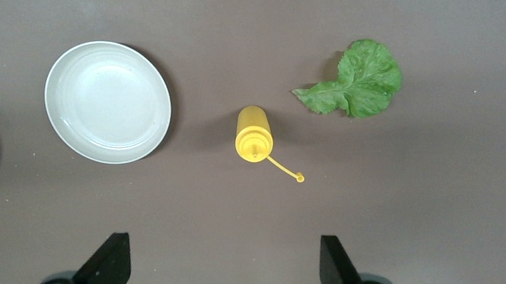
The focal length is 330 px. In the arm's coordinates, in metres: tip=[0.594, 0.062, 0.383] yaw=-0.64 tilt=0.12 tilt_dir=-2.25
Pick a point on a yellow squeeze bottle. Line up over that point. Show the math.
Yellow squeeze bottle: at (253, 134)
Spot straight below the gripper: (241, 105)
Offset right in the image ≈ 0.017 m
Offset up in the image ≈ -0.011 m
Image right, in the arm's axes = (cos(yaw), sin(yaw)) = (cos(-0.64), sin(-0.64)) = (0.802, -0.597)
Image up, in the arm's axes = (-sin(yaw), cos(yaw)) = (0.597, 0.802)
Move = offset right × image right + offset up × image up = 0.017 × (0.802, -0.597) + (-0.011) × (0.597, 0.802) = (0.007, -0.019) m
Goal = tip + move = (0.594, 0.062) + (0.007, -0.019) = (0.601, 0.043) m
Length of the move = √(0.007² + (-0.019)²) = 0.02025 m
Already lined up (within 0.02 m)? 0.02025 ≥ 0.02, so no
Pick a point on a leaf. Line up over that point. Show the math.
Leaf: at (369, 80)
Spot straight below the gripper: (241, 105)
Offset right in the image ≈ 0.204 m
Offset up in the image ≈ 0.041 m
Image right, in the arm's axes = (cos(yaw), sin(yaw)) = (cos(-0.64), sin(-0.64)) = (0.802, -0.597)
Image up, in the arm's axes = (-sin(yaw), cos(yaw)) = (0.597, 0.802)
Move = offset right × image right + offset up × image up = 0.204 × (0.802, -0.597) + 0.041 × (0.597, 0.802) = (0.188, -0.089) m
Goal = tip + move = (0.594, 0.062) + (0.188, -0.089) = (0.782, -0.027) m
Length of the move = √(0.188² + (-0.089)²) = 0.208 m
Already lined up (within 0.02 m)? 0.208 ≥ 0.02, so no
